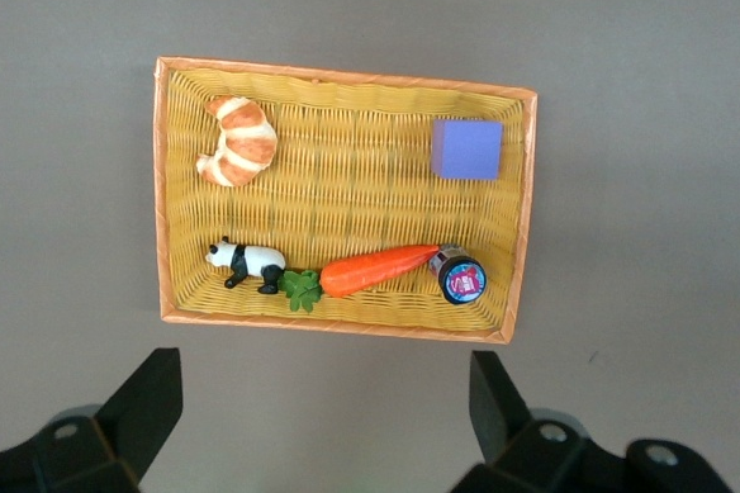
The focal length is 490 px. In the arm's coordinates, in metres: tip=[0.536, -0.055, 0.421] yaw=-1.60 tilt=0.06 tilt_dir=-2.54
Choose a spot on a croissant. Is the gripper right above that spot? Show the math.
Croissant: pixel (246, 143)
Going straight down, the gripper lands at: (335, 199)
Gap right in the picture ≈ -0.092 m
Gap up in the picture ≈ 0.068 m
Picture right, in the arm's axes = (cos(yaw), sin(yaw)) = (cos(-1.60), sin(-1.60)) = (-0.029, -1.000)
Picture up, in the arm's axes = (-sin(yaw), cos(yaw)) = (1.000, -0.029)
Move = gap right · picture right + gap up · picture up = -0.092 · (-0.029, -1.000) + 0.068 · (1.000, -0.029) = (0.071, 0.090) m
Goal = tip + move = (0.536, -0.055) + (0.071, 0.090) = (0.607, 0.035) m
Length of the move = √(0.071² + 0.090²) = 0.115 m
Lined up (within 0.02 m)? 0.115 ≥ 0.02, so no
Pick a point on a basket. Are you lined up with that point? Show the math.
Basket: pixel (350, 188)
Going straight down, the gripper lands at: (335, 199)
Gap right in the picture ≈ 0.018 m
Gap up in the picture ≈ 0.013 m
Picture right, in the arm's axes = (cos(yaw), sin(yaw)) = (cos(-1.60), sin(-1.60)) = (-0.029, -1.000)
Picture up, in the arm's axes = (-sin(yaw), cos(yaw)) = (1.000, -0.029)
Move = gap right · picture right + gap up · picture up = 0.018 · (-0.029, -1.000) + 0.013 · (1.000, -0.029) = (0.012, -0.018) m
Goal = tip + move = (0.536, -0.055) + (0.012, -0.018) = (0.548, -0.073) m
Length of the move = √(0.012² + (-0.018)²) = 0.022 m
Lined up (within 0.02 m)? 0.022 ≥ 0.02, so no
